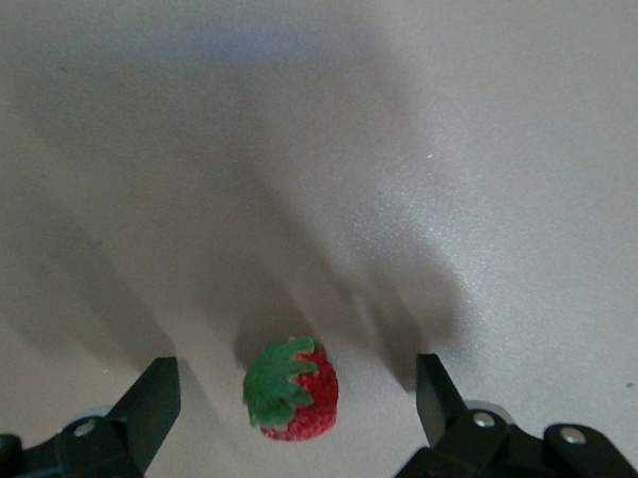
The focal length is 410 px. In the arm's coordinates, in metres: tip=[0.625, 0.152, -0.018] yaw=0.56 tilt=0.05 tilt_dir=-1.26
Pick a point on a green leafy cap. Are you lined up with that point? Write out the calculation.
Green leafy cap: at (292, 391)
Spot straight below the gripper: (298, 373)
Gap right in the image ≈ 0.001 m
Gap up in the image ≈ 0.016 m, ignoring height (the point only appears below the landing spot because of the viewpoint)
Image right, in the arm's axes = (cos(yaw), sin(yaw)) = (cos(0.56), sin(0.56)) = (0.847, 0.531)
Image up, in the arm's axes = (-sin(yaw), cos(yaw)) = (-0.531, 0.847)
Move = gap right × image right + gap up × image up = 0.001 × (0.847, 0.531) + 0.016 × (-0.531, 0.847) = (-0.008, 0.014) m
New position = tip + move = (0.625, 0.152) + (-0.008, 0.014) = (0.617, 0.166) m
Length of the move = √((-0.008)² + 0.014²) = 0.016 m
Lined up (within 0.02 m)? 0.016 < 0.02, so yes
